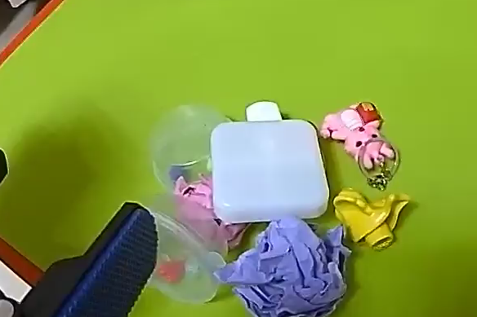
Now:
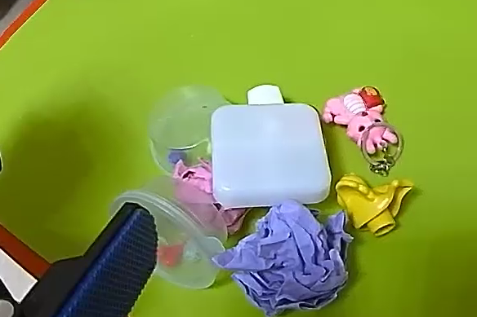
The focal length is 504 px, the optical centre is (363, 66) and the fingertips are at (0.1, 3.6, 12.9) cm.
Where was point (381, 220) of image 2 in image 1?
[378, 233]
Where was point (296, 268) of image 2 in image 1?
[295, 282]
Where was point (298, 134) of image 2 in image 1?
[296, 149]
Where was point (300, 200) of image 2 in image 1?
[299, 214]
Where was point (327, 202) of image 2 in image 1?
[325, 216]
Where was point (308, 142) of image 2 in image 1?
[306, 157]
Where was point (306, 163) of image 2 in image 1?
[304, 178]
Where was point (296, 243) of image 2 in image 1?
[296, 258]
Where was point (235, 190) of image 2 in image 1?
[235, 205]
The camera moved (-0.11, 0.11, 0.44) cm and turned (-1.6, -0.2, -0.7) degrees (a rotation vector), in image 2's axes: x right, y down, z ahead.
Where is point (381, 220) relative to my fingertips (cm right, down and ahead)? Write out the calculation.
In image 1: (378, 233)
Lens distortion: small
Without the rotation = (378, 233) rotated by (1.6, 0.2, 0.7) degrees = (378, 218)
Shift in x = 378 - 381 = -3 px, too small to triangulate
Depth by eye ≈ 23.1 cm
Right of the camera ≈ 0.8 cm
Down from the camera ≈ 7.3 cm
Offset = (right, down, depth) - fingertips = (0.8, 7.3, 23.1) - (0.1, 3.6, 12.9) = (0.7, 3.7, 10.2) cm
Between the fingers? no
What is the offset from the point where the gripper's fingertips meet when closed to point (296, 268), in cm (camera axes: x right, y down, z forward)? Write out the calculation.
In image 1: (295, 282)
Lens distortion: too large to triangulate
Depth by eye ≈ 20.4 cm
Right of the camera ≈ -2.9 cm
Down from the camera ≈ 8.8 cm
Offset = (right, down, depth) - fingertips = (-2.9, 8.8, 20.4) - (0.1, 3.6, 12.9) = (-3.0, 5.2, 7.5) cm
Between the fingers? no
